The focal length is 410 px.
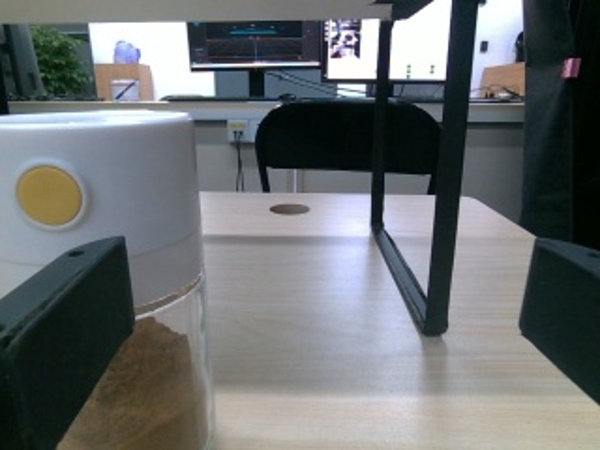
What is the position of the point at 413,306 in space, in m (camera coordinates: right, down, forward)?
(0.074, 0.053, 0.268)

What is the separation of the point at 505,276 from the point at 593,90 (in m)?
1.15

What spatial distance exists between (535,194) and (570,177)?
0.10 meters

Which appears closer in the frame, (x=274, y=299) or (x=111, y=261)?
(x=111, y=261)

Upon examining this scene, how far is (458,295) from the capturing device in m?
0.29

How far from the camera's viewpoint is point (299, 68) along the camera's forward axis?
184.8cm

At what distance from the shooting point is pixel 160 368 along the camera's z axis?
120 mm

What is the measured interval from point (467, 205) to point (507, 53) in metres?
4.66

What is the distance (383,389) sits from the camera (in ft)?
0.65

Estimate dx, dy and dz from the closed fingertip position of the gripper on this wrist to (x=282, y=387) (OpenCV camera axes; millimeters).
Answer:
(-14, 73, 85)

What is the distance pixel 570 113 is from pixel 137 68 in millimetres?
4152

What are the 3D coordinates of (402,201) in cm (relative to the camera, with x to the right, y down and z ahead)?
(13.6, -3.1, 54.7)

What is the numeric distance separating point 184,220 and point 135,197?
1.8cm

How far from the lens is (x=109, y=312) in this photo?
7.7 centimetres

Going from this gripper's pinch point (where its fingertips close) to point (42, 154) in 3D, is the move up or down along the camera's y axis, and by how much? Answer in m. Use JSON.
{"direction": "up", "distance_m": 0.022}

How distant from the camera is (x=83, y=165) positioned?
0.09m

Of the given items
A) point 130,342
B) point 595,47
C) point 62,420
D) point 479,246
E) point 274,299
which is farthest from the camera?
point 595,47

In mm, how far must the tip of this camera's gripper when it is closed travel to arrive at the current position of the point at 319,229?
315

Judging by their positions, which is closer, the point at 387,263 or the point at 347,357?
the point at 347,357

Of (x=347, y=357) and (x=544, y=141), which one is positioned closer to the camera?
(x=347, y=357)

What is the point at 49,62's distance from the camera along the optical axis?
3870mm

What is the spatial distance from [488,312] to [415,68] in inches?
66.27

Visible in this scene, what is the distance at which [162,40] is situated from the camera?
14.295 feet

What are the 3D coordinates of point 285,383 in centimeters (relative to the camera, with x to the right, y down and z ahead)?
(-0.7, 7.8, 20.0)

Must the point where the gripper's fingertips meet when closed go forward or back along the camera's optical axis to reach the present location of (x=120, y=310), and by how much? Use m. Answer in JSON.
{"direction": "back", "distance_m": 0.031}

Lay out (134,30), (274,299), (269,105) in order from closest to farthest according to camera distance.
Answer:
(274,299) → (269,105) → (134,30)

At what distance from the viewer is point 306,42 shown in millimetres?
1798
